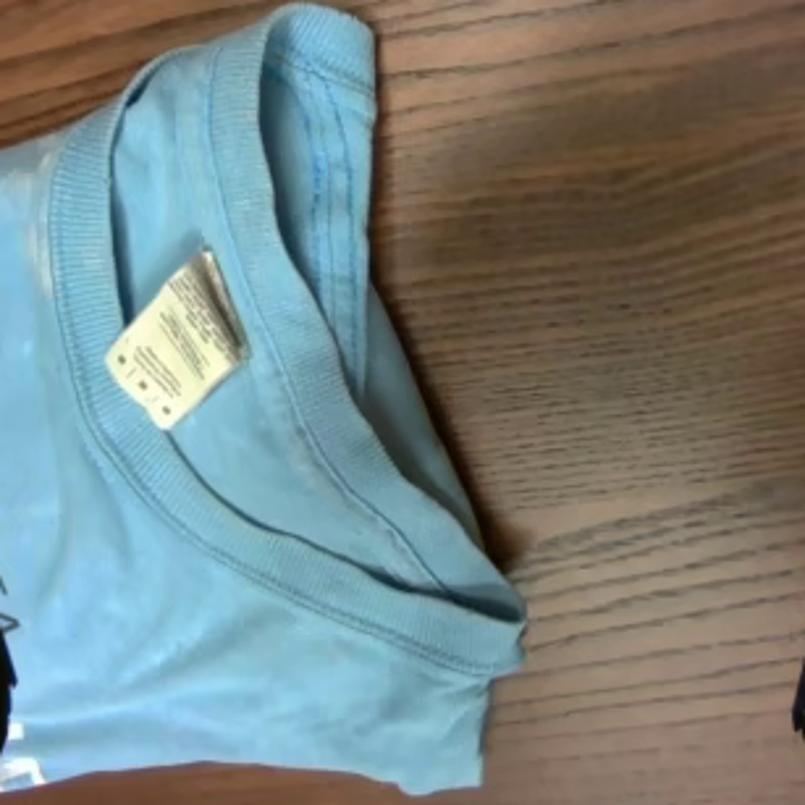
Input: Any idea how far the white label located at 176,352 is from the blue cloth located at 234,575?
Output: 7.0 cm
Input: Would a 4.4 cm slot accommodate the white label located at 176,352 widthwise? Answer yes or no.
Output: yes
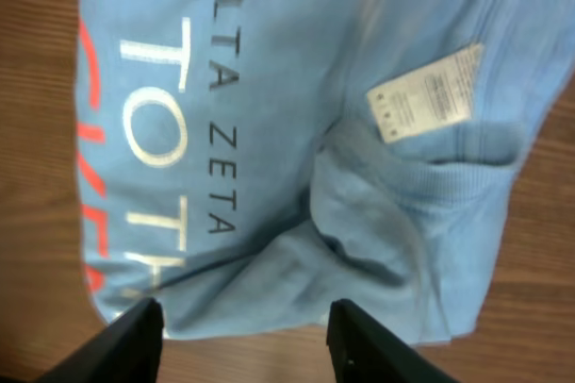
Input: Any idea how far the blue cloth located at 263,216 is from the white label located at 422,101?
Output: 8.9 cm
